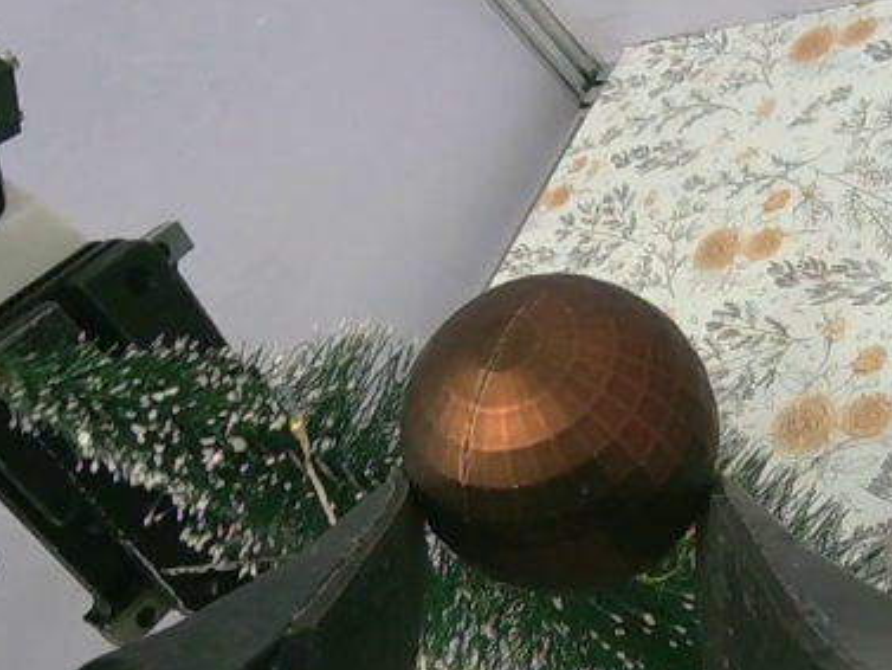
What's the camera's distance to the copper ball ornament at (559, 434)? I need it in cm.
12.2 centimeters
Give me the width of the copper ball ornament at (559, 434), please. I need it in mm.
45 millimeters
